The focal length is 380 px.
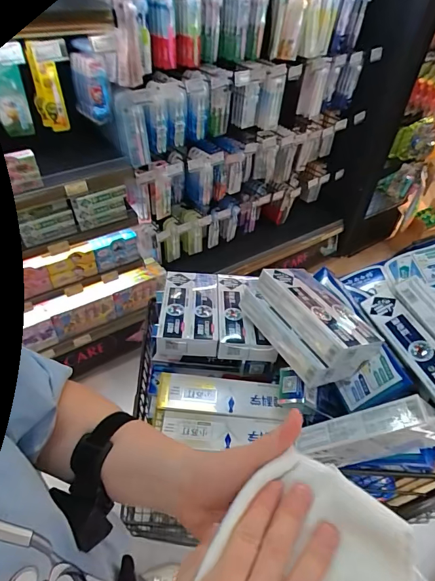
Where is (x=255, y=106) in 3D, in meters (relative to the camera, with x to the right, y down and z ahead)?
(0.171, -0.833, 1.720)

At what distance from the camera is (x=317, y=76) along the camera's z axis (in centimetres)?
167.5

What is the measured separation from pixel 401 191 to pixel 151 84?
69.78 inches

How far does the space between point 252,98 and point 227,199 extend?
459mm

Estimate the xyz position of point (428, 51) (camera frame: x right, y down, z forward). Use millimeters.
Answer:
(1001, -1135, 1804)

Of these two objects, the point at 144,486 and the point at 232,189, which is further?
the point at 232,189

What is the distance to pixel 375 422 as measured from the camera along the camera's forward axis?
51.4cm

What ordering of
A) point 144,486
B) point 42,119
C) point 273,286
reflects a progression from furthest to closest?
point 42,119 > point 273,286 > point 144,486

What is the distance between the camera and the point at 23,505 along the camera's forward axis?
0.267 meters

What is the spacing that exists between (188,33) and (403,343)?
1.326m

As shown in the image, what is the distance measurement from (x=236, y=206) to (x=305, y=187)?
53.9cm

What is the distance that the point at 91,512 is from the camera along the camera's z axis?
0.337m

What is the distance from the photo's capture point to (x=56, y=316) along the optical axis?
154.3 cm

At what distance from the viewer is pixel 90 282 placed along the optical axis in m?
1.568

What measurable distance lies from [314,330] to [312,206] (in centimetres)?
199.6

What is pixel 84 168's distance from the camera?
1.308 metres

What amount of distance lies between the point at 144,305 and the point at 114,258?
291 millimetres

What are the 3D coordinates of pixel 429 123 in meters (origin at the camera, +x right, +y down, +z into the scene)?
(1.108, -0.871, 1.983)

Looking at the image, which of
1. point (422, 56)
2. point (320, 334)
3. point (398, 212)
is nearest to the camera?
point (320, 334)

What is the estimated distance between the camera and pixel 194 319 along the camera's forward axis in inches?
26.18

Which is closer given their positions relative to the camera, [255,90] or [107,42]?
[107,42]

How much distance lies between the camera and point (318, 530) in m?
0.261

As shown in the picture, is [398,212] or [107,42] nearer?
[107,42]
